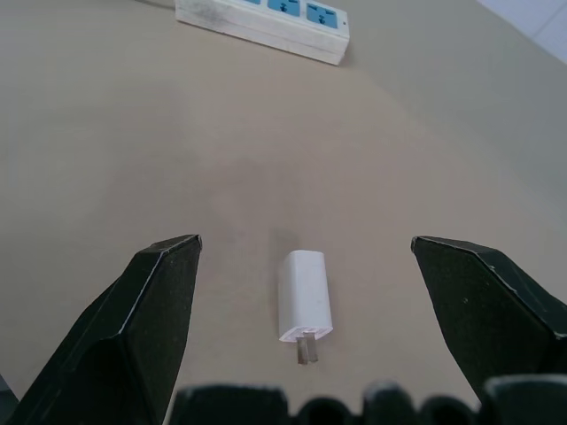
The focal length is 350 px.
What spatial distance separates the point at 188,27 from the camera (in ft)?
1.086

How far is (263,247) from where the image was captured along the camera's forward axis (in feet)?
0.765

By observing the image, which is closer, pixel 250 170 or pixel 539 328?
pixel 539 328

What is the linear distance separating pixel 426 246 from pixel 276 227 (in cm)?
15.4

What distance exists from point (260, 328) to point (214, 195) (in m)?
0.095

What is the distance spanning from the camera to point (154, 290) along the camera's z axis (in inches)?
2.67

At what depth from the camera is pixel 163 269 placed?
2.88 inches

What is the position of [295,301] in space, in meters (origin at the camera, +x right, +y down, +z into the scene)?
(0.009, 0.049, 0.190)

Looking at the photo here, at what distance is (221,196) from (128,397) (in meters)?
0.187

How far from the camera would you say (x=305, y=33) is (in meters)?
0.338

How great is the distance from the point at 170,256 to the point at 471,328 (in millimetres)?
68

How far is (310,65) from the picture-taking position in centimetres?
35.8

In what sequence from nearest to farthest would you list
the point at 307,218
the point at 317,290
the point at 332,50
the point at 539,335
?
the point at 539,335 → the point at 317,290 → the point at 307,218 → the point at 332,50

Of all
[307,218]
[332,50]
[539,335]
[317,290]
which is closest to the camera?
[539,335]

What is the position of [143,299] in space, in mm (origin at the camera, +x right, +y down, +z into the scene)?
(-25, 16, 64)

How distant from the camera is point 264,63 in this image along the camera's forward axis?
1.113ft

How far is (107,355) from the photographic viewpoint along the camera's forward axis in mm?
57

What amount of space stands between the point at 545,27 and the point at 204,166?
26.29 inches

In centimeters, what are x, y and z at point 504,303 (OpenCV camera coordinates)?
(4.2, 1.7, 6.5)

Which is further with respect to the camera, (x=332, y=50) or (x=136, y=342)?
(x=332, y=50)

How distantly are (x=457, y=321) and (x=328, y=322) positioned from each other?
4.35 inches

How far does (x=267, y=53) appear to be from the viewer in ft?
1.144
